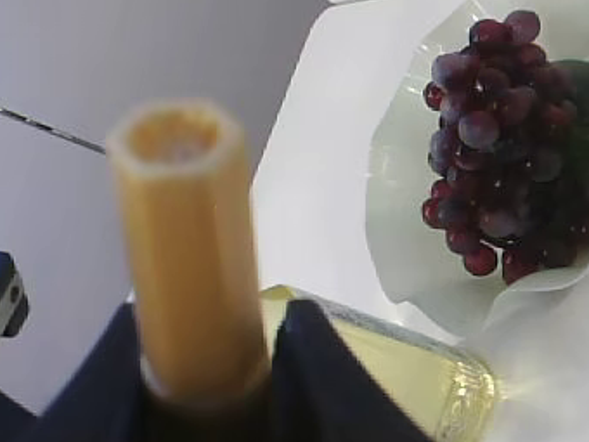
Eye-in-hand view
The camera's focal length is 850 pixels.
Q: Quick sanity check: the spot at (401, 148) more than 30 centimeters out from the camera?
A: yes
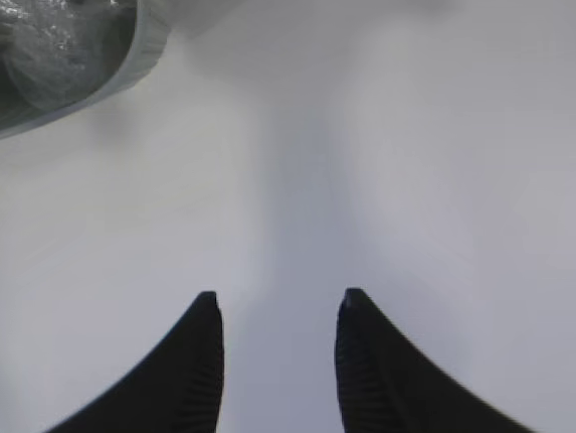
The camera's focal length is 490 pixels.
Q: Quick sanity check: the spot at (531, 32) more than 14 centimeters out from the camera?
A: yes
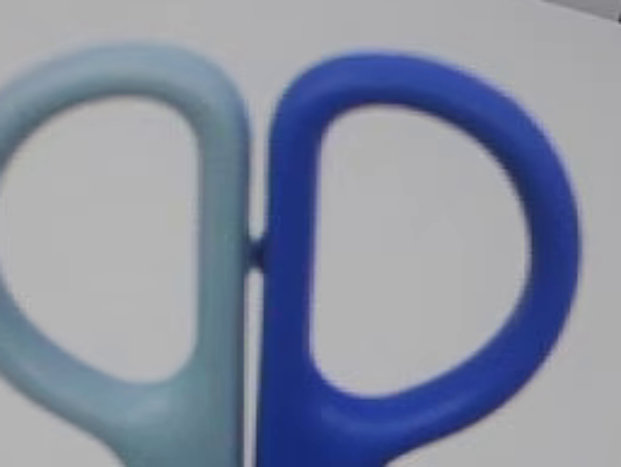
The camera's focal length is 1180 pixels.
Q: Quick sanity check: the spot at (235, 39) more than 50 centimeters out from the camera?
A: yes
